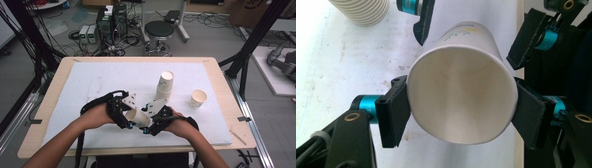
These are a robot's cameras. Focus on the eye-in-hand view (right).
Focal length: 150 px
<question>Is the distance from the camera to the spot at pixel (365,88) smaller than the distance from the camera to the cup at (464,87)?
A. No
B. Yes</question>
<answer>A.</answer>
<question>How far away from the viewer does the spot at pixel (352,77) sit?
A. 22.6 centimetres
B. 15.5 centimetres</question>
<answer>A.</answer>
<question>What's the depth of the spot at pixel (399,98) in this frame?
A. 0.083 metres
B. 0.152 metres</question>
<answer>A.</answer>
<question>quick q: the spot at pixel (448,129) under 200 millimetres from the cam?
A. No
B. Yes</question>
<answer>B.</answer>
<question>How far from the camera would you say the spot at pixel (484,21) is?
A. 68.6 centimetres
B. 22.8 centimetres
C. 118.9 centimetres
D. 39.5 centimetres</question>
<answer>B.</answer>
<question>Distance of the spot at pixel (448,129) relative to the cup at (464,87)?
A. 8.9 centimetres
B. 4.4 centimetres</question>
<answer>B.</answer>
